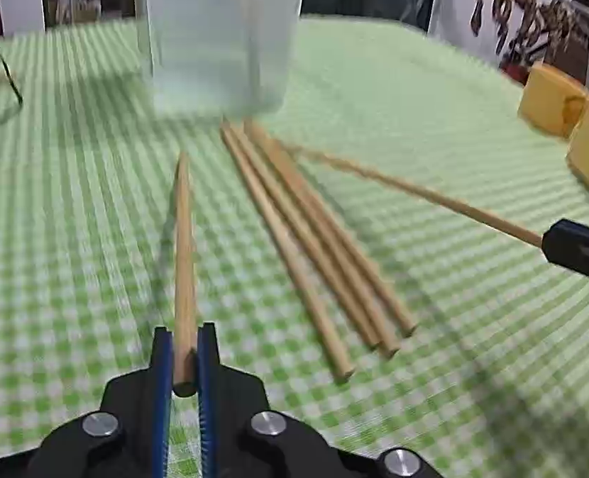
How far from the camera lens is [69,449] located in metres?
0.06

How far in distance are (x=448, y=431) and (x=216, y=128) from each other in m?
0.29

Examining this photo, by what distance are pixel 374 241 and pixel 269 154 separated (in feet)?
0.37

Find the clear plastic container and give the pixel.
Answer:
(222, 30)

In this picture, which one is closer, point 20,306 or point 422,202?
point 20,306

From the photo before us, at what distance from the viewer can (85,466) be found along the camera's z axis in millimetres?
61

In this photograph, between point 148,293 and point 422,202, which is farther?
point 422,202

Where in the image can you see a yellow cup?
(548, 101)

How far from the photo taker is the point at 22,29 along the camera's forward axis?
1.50m

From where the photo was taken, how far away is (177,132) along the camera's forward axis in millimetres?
348

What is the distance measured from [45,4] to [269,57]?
1.85 meters

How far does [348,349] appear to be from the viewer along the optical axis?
8.58 inches

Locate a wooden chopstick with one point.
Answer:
(183, 243)

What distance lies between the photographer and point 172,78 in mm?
352

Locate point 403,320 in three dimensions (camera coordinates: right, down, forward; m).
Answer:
(0.063, 0.045, 0.238)

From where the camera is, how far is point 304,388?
0.20 m

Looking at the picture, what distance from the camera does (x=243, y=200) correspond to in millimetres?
293

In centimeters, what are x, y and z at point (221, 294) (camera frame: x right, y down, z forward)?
(-3.8, 3.0, 22.8)

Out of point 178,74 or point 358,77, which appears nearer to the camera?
point 178,74

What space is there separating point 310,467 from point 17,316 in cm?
18.4
